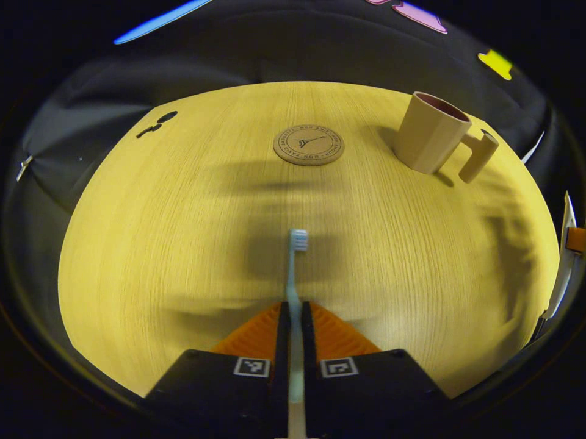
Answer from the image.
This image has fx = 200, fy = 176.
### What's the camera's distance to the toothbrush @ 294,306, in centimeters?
Maybe 13.8cm.

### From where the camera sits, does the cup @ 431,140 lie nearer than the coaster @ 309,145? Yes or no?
yes

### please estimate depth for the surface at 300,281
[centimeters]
The surface at 300,281 sits about 16.0cm away.

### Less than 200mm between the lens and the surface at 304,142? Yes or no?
no

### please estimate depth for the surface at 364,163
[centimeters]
Looks like 23.1cm.

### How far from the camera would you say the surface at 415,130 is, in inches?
About 6.8in.

